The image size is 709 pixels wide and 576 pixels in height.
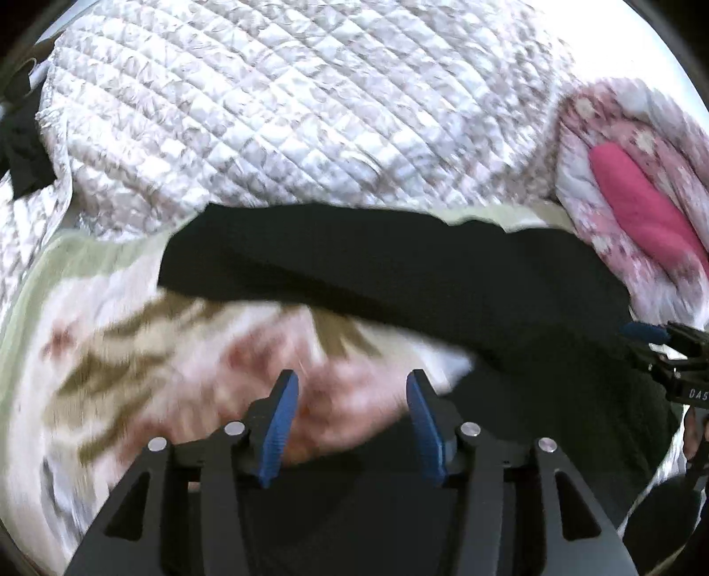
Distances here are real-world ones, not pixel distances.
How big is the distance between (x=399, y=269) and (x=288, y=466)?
0.605ft

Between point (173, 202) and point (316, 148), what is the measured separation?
202mm

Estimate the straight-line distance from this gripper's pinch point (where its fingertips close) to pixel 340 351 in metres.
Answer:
0.09

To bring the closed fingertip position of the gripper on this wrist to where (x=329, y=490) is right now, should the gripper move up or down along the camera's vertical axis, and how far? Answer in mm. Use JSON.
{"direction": "down", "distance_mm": 80}

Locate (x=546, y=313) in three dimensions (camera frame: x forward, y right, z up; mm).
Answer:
(229, 202, -9)

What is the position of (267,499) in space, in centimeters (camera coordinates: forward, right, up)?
(13.2, -5.1, -12.1)

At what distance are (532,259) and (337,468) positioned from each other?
30.2cm

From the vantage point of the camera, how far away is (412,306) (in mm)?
218

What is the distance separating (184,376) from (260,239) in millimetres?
140

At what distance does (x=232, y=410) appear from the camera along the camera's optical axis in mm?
173

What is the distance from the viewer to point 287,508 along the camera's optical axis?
0.13 metres

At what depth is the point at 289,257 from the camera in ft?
0.78

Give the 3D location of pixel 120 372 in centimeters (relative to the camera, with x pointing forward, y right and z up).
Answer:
(16.0, -19.0, -5.6)

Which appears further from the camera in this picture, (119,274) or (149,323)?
(119,274)

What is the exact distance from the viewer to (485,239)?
0.895 feet

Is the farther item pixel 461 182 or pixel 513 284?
pixel 461 182

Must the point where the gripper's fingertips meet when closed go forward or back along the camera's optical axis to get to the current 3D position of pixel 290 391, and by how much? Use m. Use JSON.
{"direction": "back", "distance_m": 0.025}

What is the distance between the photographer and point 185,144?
25.2 centimetres

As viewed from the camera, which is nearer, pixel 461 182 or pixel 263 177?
pixel 263 177

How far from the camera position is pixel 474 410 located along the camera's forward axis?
173 mm

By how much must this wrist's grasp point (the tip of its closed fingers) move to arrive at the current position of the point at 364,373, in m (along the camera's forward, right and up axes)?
(0.078, 0.011, -0.019)

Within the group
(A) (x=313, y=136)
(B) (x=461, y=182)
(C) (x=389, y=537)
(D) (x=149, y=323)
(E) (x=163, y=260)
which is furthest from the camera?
(B) (x=461, y=182)

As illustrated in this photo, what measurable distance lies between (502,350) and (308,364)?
0.16 metres

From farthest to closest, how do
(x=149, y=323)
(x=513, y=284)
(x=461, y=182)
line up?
(x=461, y=182)
(x=513, y=284)
(x=149, y=323)

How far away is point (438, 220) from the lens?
0.29 m

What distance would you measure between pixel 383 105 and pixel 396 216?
165 millimetres

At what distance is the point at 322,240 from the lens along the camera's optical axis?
244 mm
